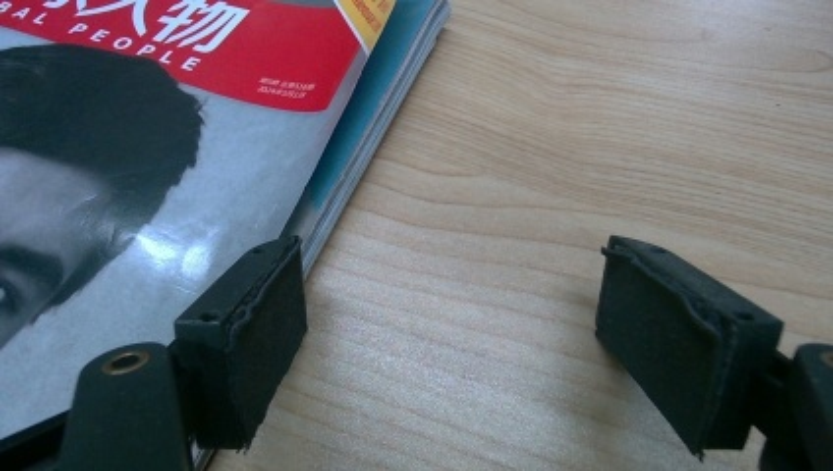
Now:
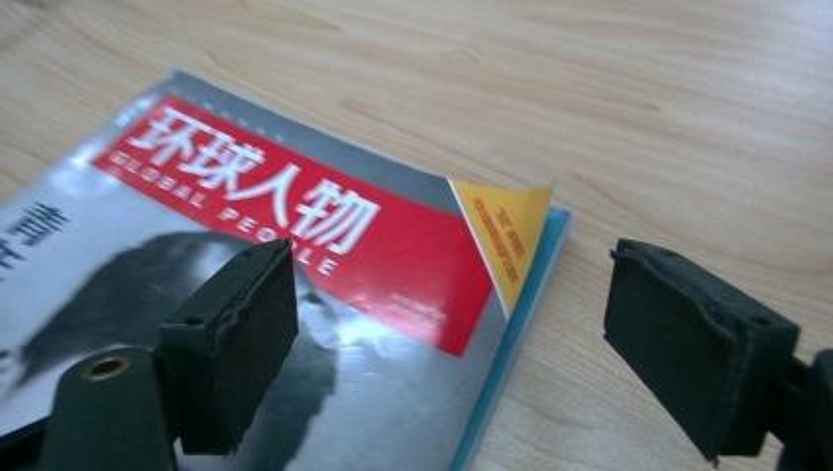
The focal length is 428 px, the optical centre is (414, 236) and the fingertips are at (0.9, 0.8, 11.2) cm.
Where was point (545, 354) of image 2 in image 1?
[424, 122]
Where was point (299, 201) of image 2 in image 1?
[160, 12]
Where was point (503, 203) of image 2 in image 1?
out of view
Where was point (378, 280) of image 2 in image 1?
[245, 69]
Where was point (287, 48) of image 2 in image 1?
out of view
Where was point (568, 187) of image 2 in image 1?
out of view
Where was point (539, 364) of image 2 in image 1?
[417, 130]
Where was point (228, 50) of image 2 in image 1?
out of view
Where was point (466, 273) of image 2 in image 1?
[335, 48]
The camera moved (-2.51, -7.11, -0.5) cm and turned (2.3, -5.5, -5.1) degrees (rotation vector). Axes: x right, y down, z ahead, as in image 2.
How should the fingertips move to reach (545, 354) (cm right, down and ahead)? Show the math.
In image 1: (424, 122)
Lens distortion: small
Without the rotation = (424, 122) rotated by (-2.3, 5.5, 5.1) degrees = (474, 143)
Shift in y = 143 - 354 = -211 px
Pixels from centre = 143 - 236 = -93 px
Depth = (focal length × move down - pixels from centre × move ahead) / shift = (428 × (-7.11) - (-93) × (-0.5)) / (-211) = (-3043.08 - 46.5) / (-211) = -3089.58 / (-211) = 14.6 cm
Right of the camera = (x - centre x) × depth / focal length = (545 - 414) × 14.6 / 428 = 4.5 cm
Down from the camera = (y - centre y) × depth / focal length = (354 - 236) × 14.6 / 428 = 4.0 cm
Offset = (right, down, depth) - fingertips = (4.5, 4.0, 14.6) - (0.9, 0.8, 11.2) = (3.6, 3.2, 3.4) cm
If I closed now, would that point be between the fingertips? no
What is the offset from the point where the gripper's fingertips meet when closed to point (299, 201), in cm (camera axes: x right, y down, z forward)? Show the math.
In image 1: (160, 12)
Lens distortion: small
Without the rotation = (160, 12) rotated by (-2.3, 5.5, 5.1) degrees = (235, 25)
Shift in y = 25 - 201 = -176 px
Pixels from centre = 25 - 236 = -211 px
Depth = (focal length × move down - pixels from centre × move ahead) / shift = (428 × (-7.11) - (-211) × (-0.5)) / (-176) = (-3043.08 - 105.5) / (-176) = -3148.58 / (-176) = 17.9 cm
Right of the camera = (x - centre x) × depth / focal length = (299 - 414) × 17.9 / 428 = -4.8 cm
Down from the camera = (y - centre y) × depth / focal length = (201 - 236) × 17.9 / 428 = -1.5 cm
Offset = (right, down, depth) - fingertips = (-4.8, -1.5, 17.9) - (0.9, 0.8, 11.2) = (-5.7, -2.3, 6.7) cm
If I closed now, would that point be between the fingertips? no
